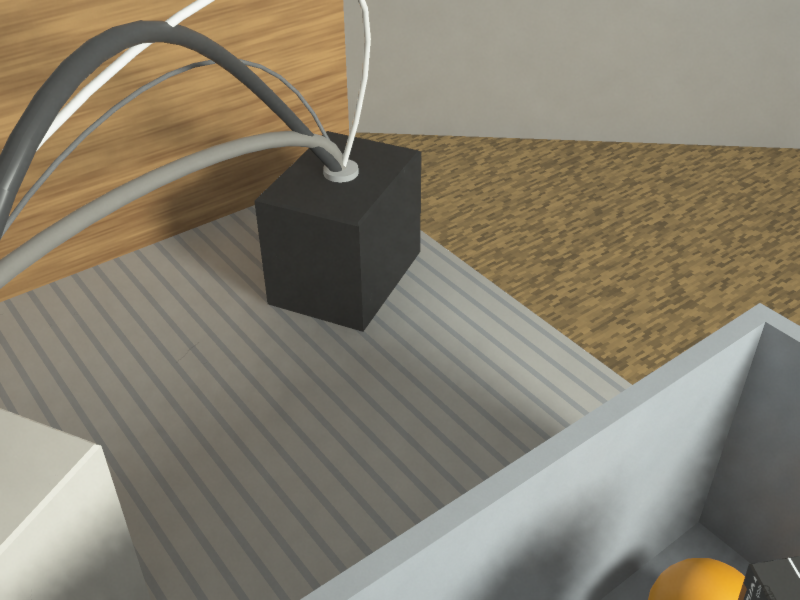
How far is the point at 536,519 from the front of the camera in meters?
0.406

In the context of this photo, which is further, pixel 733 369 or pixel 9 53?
pixel 9 53

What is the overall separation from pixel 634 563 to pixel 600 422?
6.49 inches

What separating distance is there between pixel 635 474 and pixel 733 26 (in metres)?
2.432

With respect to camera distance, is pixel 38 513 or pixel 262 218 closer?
pixel 38 513

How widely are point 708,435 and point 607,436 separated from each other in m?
0.115

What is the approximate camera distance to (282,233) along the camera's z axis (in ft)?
2.236

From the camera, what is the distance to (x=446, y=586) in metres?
0.383

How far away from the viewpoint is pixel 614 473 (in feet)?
1.432

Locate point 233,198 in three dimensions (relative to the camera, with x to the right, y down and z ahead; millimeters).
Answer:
(-157, -96, 838)

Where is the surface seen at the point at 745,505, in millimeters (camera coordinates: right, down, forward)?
(204, 121, 524)

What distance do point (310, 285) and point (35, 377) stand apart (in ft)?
0.718

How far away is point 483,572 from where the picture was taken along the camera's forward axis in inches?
15.73

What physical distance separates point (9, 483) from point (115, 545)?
0.251 ft

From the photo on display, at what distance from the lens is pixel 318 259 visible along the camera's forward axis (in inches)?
26.86

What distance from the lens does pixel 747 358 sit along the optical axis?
47.0 cm

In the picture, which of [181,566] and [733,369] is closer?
[733,369]

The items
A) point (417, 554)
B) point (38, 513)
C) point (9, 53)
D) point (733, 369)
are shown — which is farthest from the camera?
point (9, 53)

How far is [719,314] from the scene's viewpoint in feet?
7.093

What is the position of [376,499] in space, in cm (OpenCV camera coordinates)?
(-1.5, 13.1, 58.3)

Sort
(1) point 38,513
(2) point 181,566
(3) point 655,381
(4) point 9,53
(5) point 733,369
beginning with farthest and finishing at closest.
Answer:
1. (4) point 9,53
2. (2) point 181,566
3. (5) point 733,369
4. (3) point 655,381
5. (1) point 38,513

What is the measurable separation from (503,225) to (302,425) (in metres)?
1.886

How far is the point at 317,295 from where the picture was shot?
2.317ft
